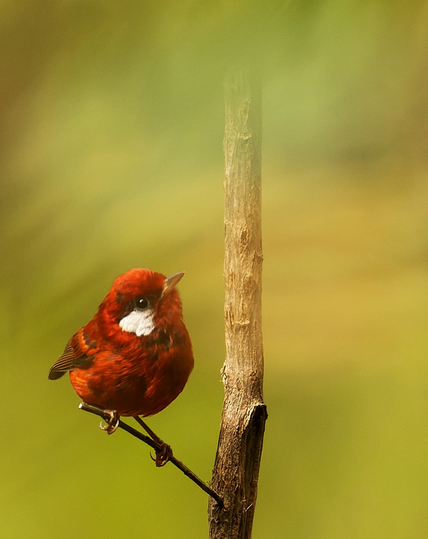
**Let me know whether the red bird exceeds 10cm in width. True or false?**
False

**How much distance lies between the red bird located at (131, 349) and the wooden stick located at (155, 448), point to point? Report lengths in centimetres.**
5.1cm

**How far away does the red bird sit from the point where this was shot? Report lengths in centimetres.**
43.9cm

